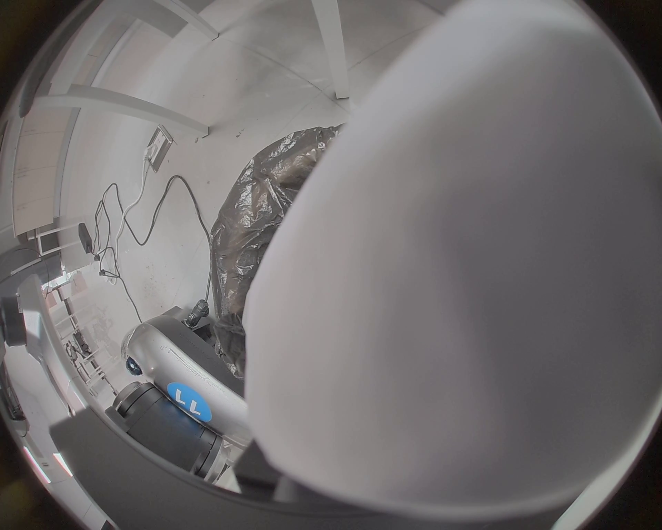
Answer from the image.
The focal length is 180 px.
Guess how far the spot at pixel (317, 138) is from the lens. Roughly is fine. Approximately 0.10 meters
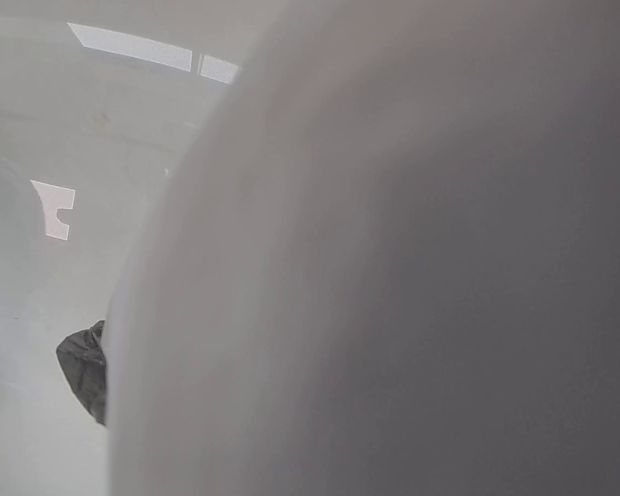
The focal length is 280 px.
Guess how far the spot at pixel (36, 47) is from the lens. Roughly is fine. Approximately 0.14 meters
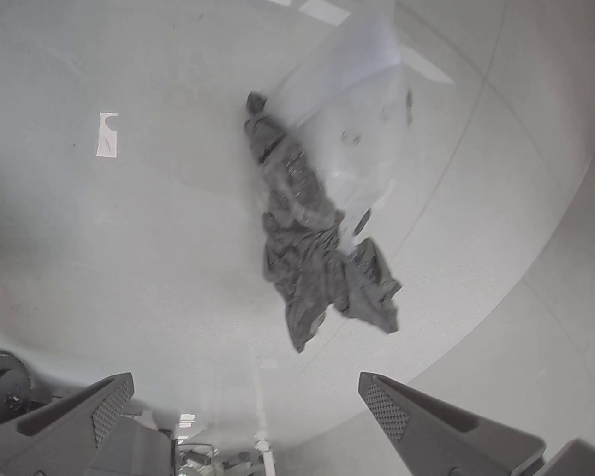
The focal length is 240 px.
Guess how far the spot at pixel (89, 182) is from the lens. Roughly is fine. Approximately 0.13 meters
